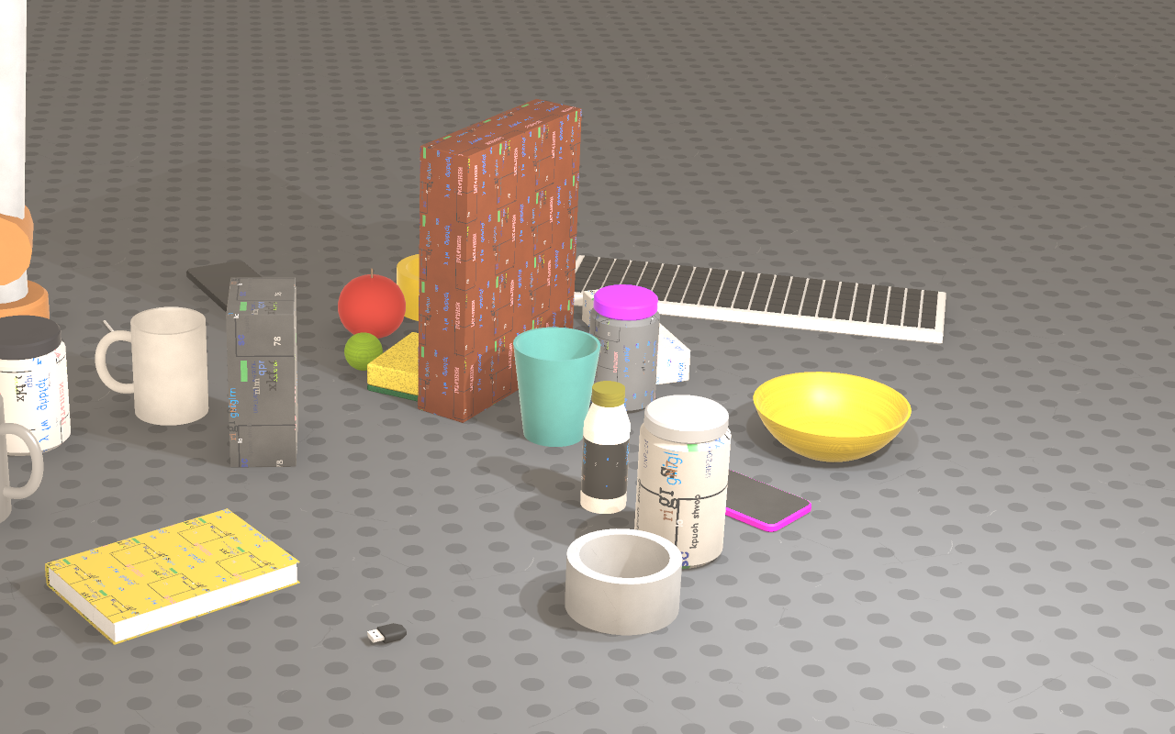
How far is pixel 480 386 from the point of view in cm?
213.4

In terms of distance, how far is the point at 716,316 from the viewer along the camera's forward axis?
2.394m

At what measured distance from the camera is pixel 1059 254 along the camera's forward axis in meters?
2.643

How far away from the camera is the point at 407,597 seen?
180.1cm

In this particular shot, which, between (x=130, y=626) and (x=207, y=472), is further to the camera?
(x=207, y=472)

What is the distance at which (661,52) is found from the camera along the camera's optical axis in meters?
3.443

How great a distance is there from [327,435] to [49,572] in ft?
1.214

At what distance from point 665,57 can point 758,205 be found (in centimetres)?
71.9

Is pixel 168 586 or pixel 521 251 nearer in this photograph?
pixel 168 586

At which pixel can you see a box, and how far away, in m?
(262, 372), 1.976 m

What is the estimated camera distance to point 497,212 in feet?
6.830

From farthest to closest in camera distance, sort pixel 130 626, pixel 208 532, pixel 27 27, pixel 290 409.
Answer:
pixel 27 27
pixel 290 409
pixel 208 532
pixel 130 626

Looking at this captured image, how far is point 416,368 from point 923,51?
5.304ft

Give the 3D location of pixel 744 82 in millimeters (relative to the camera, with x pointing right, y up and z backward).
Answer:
(244, 441, -3304)

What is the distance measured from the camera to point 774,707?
166.6 cm

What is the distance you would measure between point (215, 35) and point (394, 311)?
1305 mm

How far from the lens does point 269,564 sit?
5.907 ft

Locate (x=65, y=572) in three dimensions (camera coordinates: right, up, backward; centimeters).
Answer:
(-43.4, -17.1, -177.4)
